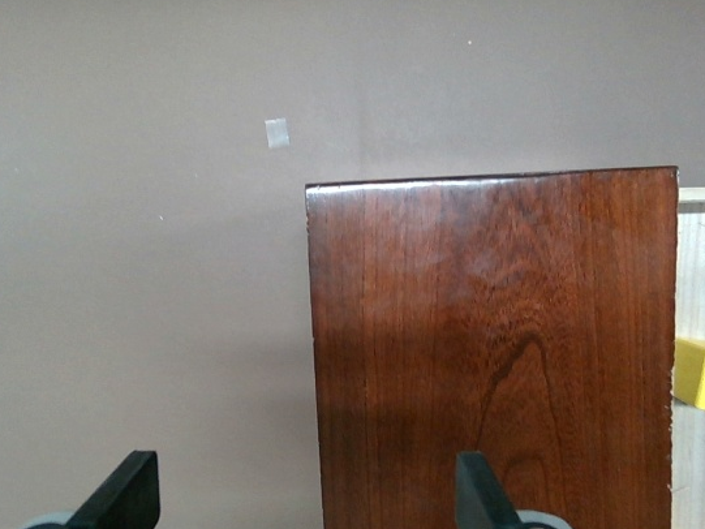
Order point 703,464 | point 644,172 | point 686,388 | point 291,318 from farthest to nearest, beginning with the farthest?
point 291,318 > point 703,464 > point 686,388 > point 644,172

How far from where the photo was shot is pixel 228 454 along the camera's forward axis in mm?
599

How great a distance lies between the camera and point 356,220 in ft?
1.183

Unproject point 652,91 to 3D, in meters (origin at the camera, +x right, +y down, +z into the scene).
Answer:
(0.316, -0.182, 0.542)

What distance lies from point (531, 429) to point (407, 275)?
144 mm

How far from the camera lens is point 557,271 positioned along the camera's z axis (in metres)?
0.356

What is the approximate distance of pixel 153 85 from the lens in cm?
56.7

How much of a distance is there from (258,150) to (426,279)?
29.5cm

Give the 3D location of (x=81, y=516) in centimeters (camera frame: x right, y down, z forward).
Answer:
(-6.3, 5.8, 11.3)

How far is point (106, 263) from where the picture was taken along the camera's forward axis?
23.12 inches

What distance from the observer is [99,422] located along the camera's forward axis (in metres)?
0.604

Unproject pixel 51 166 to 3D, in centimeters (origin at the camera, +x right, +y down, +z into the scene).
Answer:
(-35.2, -11.5, 58.0)

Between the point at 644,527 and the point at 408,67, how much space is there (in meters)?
0.472

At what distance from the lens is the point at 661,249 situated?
0.352m

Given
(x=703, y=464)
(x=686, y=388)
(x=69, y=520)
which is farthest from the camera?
(x=703, y=464)

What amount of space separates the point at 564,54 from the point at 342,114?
24.4 cm

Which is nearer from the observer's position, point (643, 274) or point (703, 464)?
point (643, 274)

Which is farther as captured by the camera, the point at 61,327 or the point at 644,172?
the point at 61,327

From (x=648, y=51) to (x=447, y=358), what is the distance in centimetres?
41.6

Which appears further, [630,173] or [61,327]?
[61,327]

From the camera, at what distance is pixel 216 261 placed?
1.905ft

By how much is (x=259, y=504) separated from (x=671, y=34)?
69.7 centimetres

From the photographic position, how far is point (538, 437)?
0.366m
